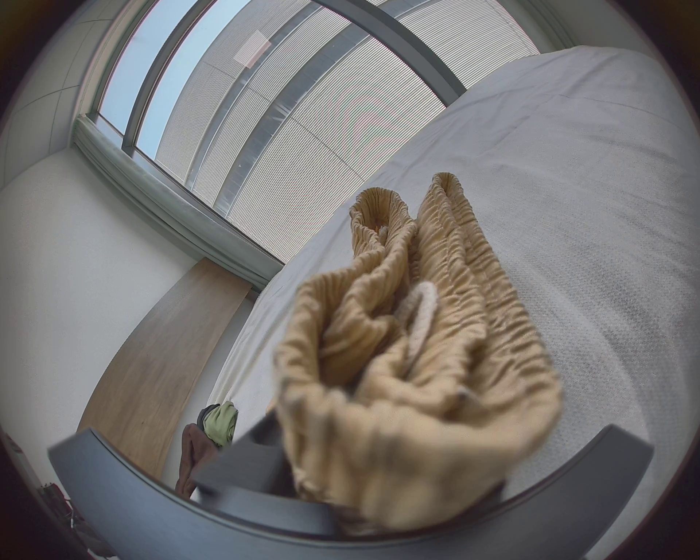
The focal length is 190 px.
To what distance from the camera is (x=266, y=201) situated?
0.984 m

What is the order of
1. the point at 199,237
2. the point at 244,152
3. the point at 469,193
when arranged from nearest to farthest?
the point at 469,193 → the point at 244,152 → the point at 199,237

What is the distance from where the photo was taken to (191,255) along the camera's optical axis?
1050 mm

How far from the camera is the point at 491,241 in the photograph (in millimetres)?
121

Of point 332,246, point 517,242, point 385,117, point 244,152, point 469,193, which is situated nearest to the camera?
point 517,242

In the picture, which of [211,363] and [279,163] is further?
[279,163]

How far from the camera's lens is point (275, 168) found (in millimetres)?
880

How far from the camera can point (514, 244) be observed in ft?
0.340

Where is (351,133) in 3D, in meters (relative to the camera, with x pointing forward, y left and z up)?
(0.779, -0.012, 0.713)

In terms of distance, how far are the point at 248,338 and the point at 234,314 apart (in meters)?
0.480

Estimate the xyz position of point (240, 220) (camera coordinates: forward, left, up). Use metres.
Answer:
(1.048, 0.677, 0.375)

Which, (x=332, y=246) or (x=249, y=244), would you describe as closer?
(x=332, y=246)

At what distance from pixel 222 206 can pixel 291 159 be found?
55.6 cm

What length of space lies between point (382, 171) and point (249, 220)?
851 mm

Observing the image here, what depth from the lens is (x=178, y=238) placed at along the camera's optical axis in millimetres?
963

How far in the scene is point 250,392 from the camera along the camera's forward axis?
32.5 centimetres

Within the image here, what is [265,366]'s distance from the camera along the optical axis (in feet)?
1.118

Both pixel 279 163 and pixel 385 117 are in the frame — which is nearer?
pixel 385 117

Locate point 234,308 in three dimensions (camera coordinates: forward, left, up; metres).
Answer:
(1.019, 0.688, -0.167)

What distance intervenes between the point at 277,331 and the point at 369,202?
14.09 inches

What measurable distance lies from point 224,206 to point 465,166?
1.282m

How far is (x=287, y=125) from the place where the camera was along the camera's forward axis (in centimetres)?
75.8

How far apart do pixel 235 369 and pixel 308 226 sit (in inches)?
31.89
